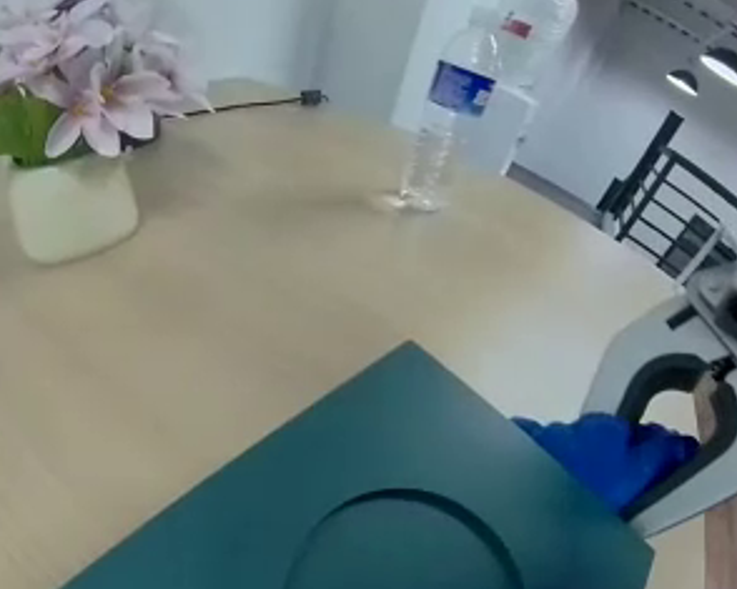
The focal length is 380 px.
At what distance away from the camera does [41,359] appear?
0.646ft

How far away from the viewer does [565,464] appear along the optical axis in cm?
13.7

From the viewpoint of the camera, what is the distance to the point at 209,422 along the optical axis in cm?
19.0

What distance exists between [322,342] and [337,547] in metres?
0.163

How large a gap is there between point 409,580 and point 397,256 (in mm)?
301

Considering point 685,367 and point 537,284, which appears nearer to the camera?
point 685,367

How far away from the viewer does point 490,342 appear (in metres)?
0.303

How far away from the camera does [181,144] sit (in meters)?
0.496

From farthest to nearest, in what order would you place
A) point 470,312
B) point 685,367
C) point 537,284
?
point 537,284, point 470,312, point 685,367

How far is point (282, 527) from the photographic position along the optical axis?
0.347 ft

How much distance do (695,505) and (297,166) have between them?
50.8 centimetres

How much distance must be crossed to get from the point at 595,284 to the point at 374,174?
323mm

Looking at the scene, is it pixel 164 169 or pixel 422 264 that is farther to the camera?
pixel 164 169

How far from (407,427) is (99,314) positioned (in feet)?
0.740

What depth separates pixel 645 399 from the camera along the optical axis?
0.160 metres

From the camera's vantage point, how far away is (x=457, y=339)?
0.296 meters

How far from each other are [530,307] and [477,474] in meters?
0.268

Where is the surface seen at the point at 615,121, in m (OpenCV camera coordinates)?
(2.628, -2.088, 3.856)

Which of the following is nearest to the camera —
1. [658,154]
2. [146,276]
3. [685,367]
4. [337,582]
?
[337,582]

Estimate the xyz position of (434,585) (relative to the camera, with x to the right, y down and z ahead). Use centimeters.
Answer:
(2.3, 9.6, 10.0)

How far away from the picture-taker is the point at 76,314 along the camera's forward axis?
0.761 ft

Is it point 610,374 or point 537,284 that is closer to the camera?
point 610,374

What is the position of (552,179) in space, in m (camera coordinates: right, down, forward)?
(2.116, -1.456, 4.374)
